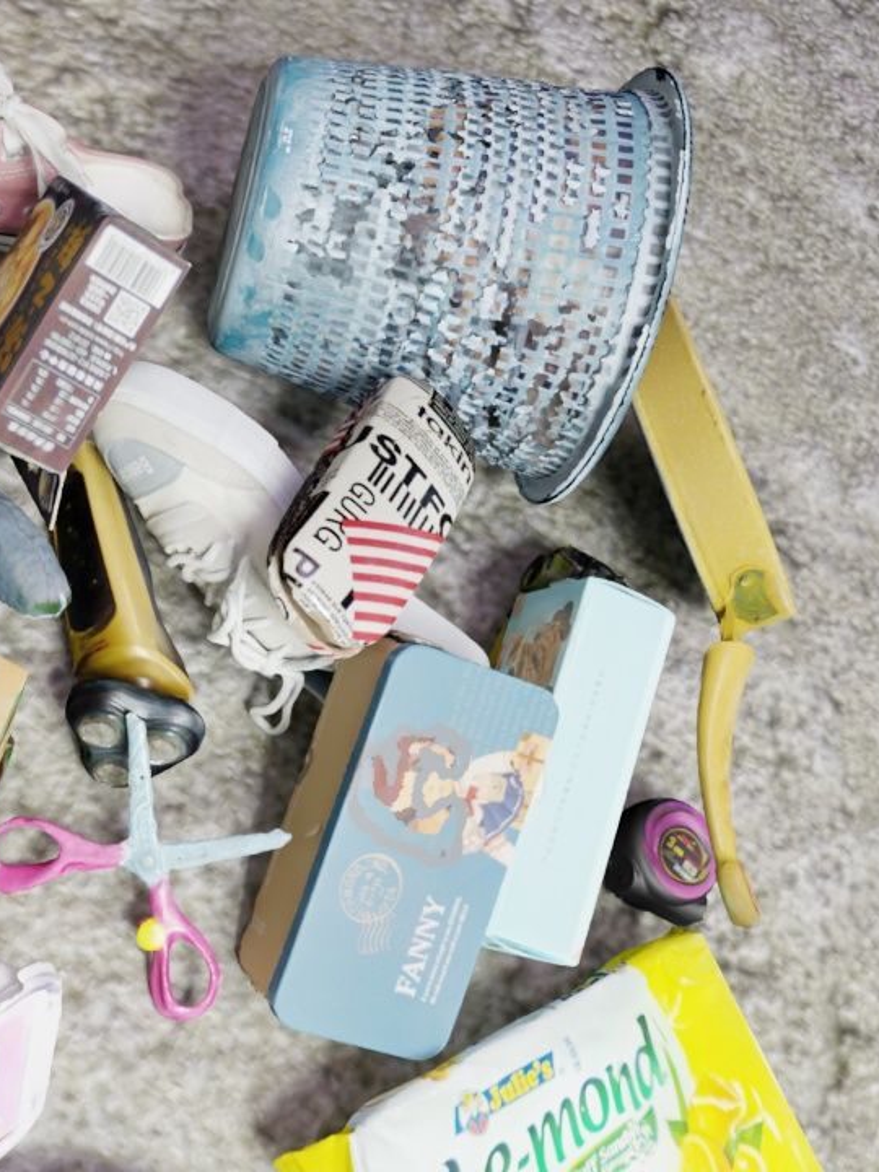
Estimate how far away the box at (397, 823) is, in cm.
64.4
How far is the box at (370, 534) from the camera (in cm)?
65.4
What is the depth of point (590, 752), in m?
0.671
